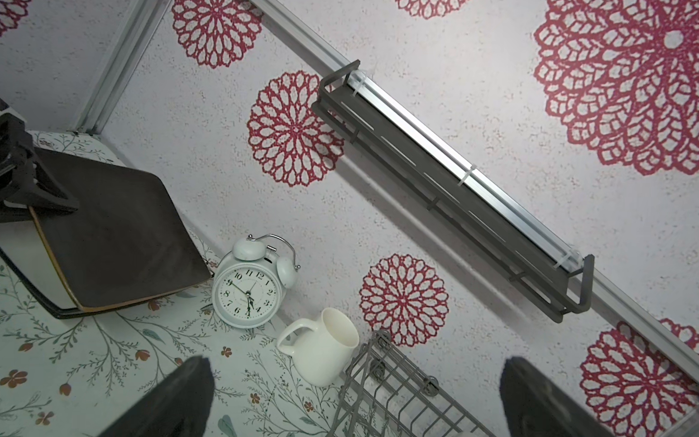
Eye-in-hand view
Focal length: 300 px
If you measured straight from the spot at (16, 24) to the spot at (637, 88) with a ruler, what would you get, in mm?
994mm

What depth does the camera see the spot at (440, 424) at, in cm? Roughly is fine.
60cm

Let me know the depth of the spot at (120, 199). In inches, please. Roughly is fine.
18in

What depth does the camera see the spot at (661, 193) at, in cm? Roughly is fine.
46cm

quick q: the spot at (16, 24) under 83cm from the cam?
Yes

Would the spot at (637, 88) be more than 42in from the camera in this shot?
No

